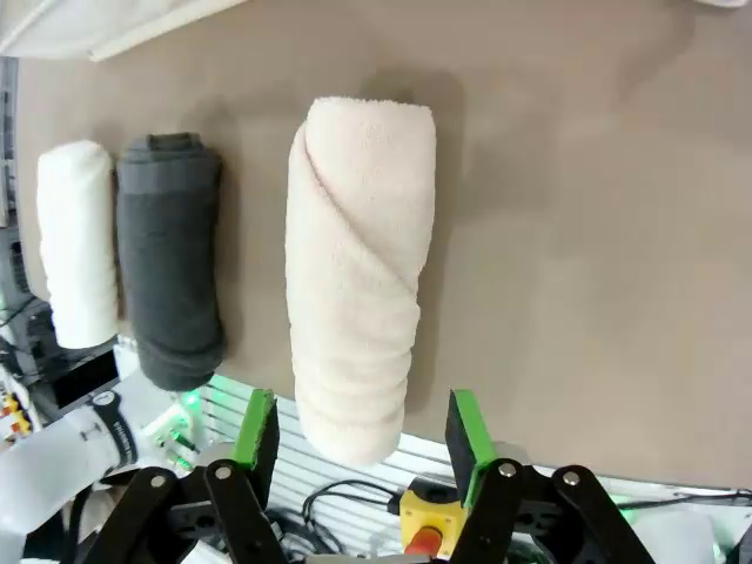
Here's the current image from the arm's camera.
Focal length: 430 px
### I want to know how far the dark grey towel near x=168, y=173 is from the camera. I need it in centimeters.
24.7 cm

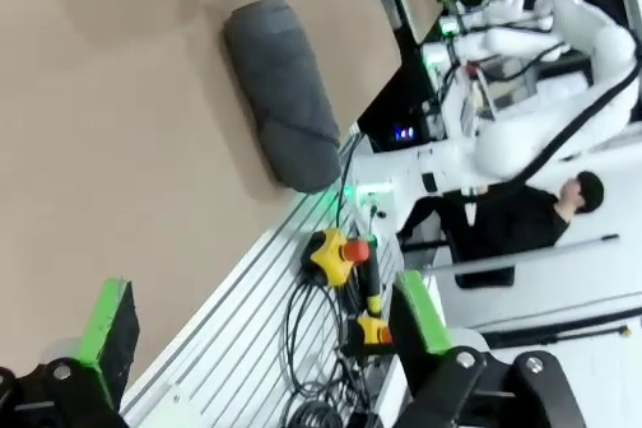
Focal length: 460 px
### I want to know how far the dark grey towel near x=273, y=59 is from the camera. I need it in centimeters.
44.2 cm

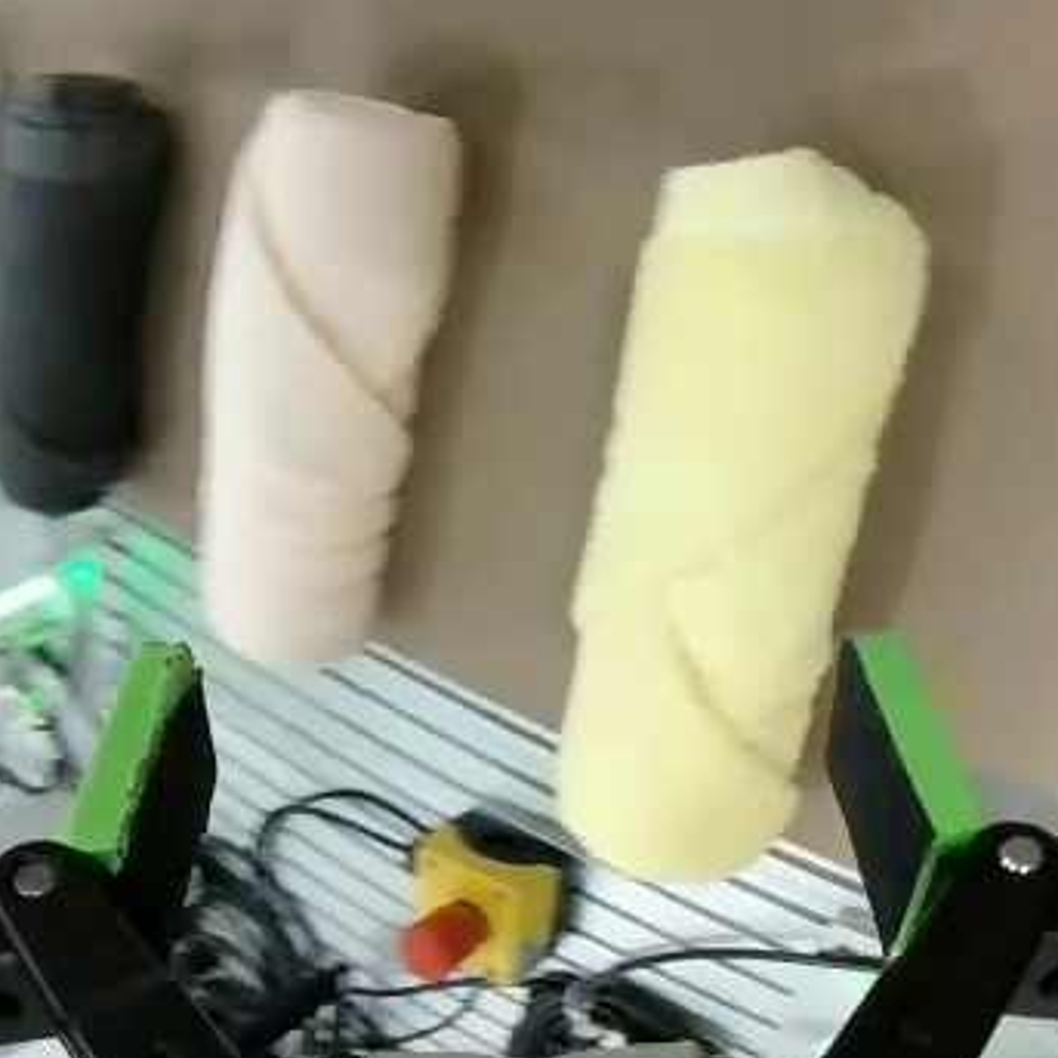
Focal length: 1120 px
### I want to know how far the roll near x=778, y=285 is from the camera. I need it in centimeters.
27.2 cm

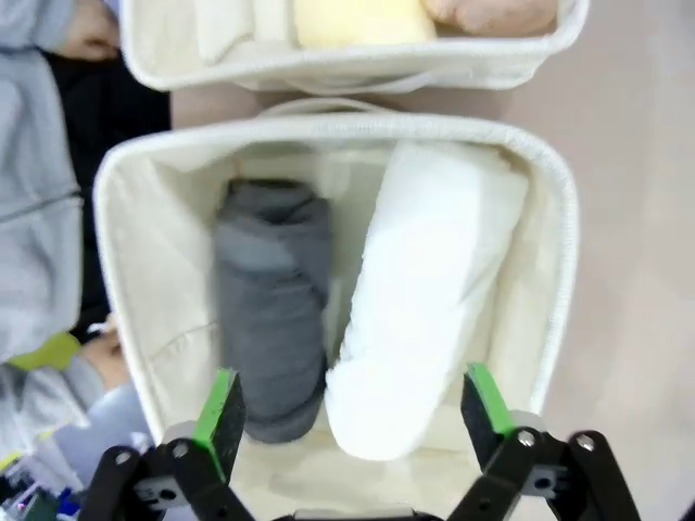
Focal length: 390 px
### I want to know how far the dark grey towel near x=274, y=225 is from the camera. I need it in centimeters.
22.9 cm

